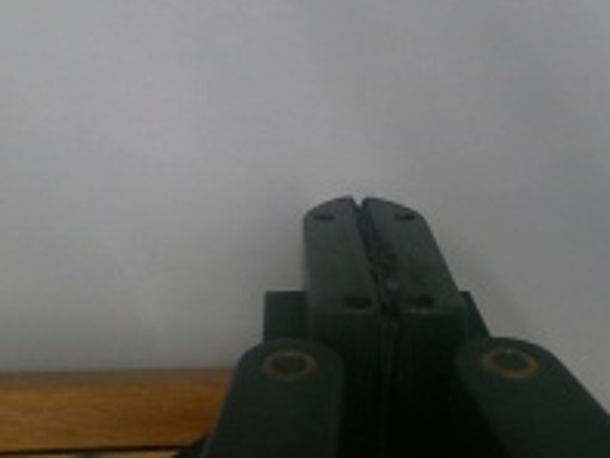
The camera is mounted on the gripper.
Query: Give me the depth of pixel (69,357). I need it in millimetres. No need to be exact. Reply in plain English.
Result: Pixel (69,357) lies at roughly 119 millimetres from the camera.
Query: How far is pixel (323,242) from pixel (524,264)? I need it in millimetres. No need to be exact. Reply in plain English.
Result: The distance separating pixel (323,242) and pixel (524,264) is roughly 56 millimetres.
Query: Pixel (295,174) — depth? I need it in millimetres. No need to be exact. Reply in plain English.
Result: The camera is separated from pixel (295,174) by 124 millimetres.
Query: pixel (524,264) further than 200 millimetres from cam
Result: nope
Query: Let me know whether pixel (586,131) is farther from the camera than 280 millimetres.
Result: nope
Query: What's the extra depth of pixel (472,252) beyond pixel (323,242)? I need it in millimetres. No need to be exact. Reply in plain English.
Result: Pixel (472,252) sits deeper in the scene than pixel (323,242), by 39 millimetres.
